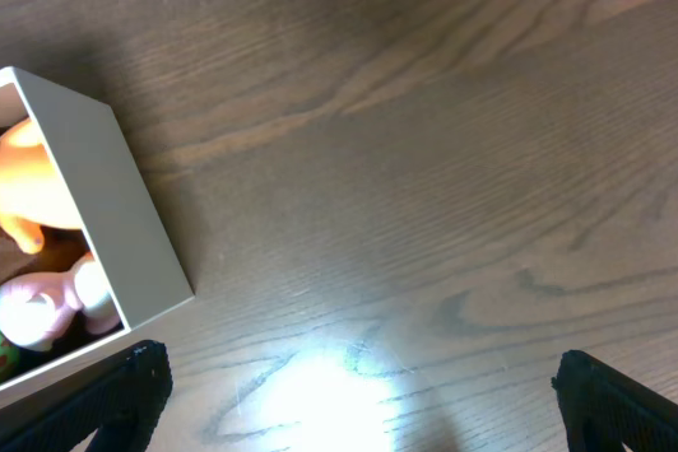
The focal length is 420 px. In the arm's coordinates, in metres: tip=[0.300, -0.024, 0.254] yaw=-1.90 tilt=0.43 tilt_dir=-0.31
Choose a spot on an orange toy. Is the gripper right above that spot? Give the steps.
Orange toy: at (10, 186)
Spot straight below the gripper: (363, 268)
Gap right in the picture: about -0.252 m
Gap up in the picture: about 0.064 m
Picture right, in the arm's axes = (cos(yaw), sin(yaw)) = (cos(-1.90), sin(-1.90)) = (-0.323, -0.946)
Picture up, in the arm's axes = (-sin(yaw), cos(yaw)) = (0.946, -0.323)
Move = gap right * picture right + gap up * picture up = -0.252 * (-0.323, -0.946) + 0.064 * (0.946, -0.323) = (0.142, 0.218) m
New position = tip + move = (0.300, -0.024) + (0.142, 0.218) = (0.442, 0.194) m
Distance to move = sqrt(0.142^2 + 0.218^2) = 0.260 m
Lined up (within 0.02 m)? 0.260 >= 0.02, so no
